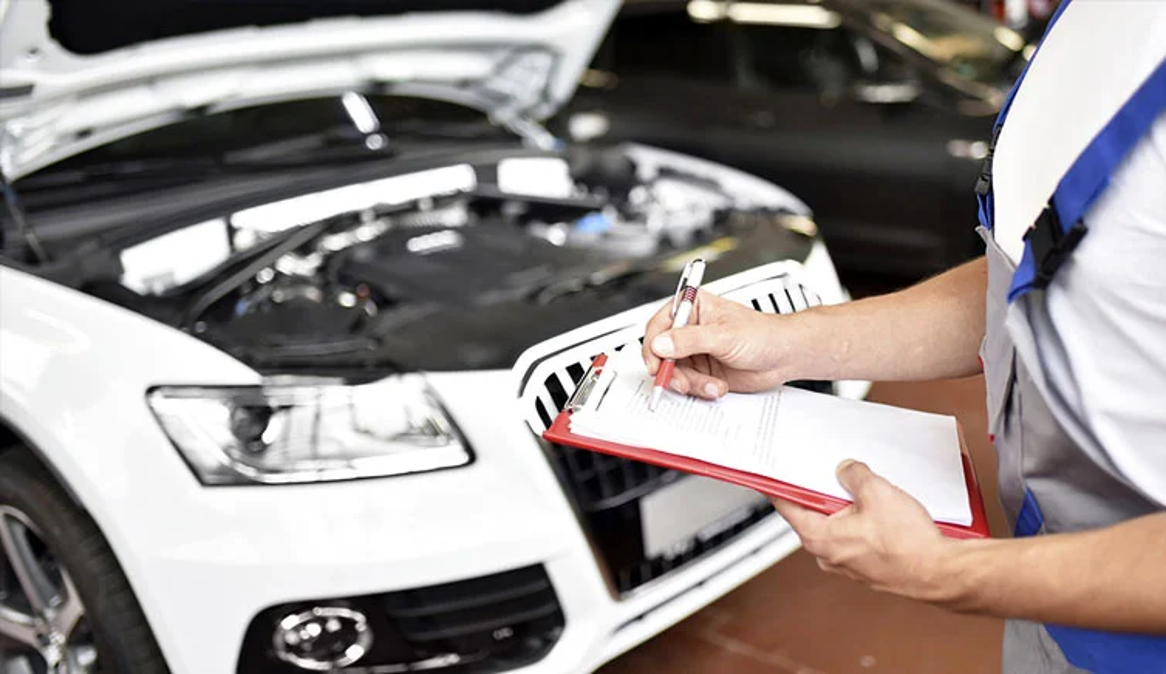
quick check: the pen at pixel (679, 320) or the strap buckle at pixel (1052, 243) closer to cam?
the strap buckle
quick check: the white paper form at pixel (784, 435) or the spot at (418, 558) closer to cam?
the white paper form at pixel (784, 435)
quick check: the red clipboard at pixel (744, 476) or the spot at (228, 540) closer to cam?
the red clipboard at pixel (744, 476)
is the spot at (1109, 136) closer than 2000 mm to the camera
yes
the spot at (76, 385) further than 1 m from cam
yes
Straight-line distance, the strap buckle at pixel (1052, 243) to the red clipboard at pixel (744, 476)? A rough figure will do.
around 29 cm
